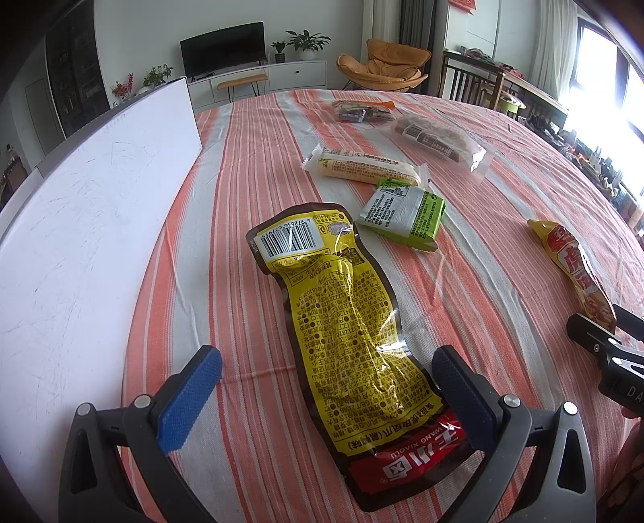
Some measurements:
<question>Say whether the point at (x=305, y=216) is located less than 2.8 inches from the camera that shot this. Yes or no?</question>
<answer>no</answer>
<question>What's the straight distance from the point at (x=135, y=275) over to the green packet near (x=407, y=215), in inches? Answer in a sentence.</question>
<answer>They're about 7.3 inches apart.</answer>
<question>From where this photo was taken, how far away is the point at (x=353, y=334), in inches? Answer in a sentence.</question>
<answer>The camera is 4.1 inches from the point at (x=353, y=334).</answer>
